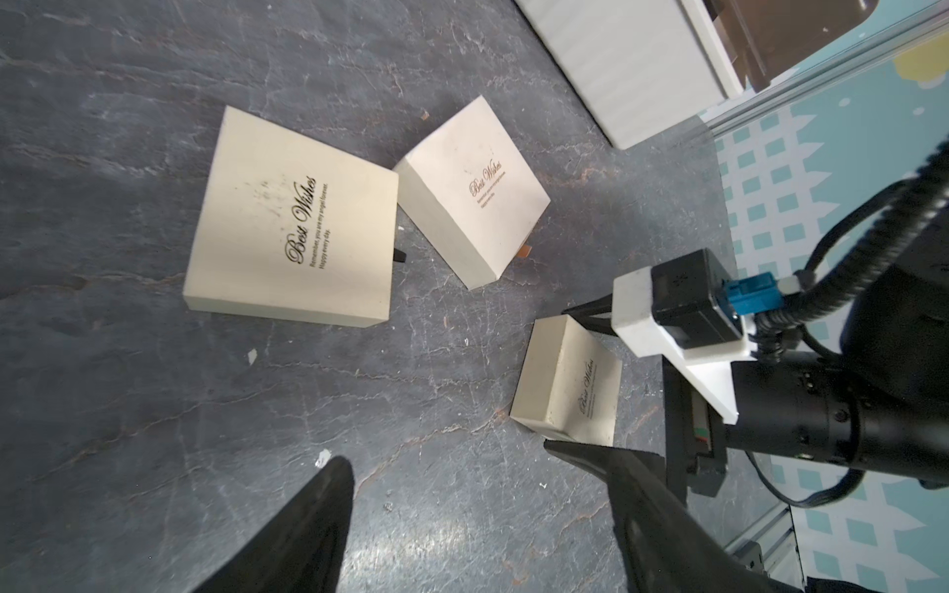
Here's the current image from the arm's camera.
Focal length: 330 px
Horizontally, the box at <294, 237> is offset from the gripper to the left.
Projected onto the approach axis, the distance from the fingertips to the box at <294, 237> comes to 77mm.
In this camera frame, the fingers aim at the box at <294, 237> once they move up.
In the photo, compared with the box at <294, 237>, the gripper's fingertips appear lower.
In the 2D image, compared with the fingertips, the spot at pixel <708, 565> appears lower.
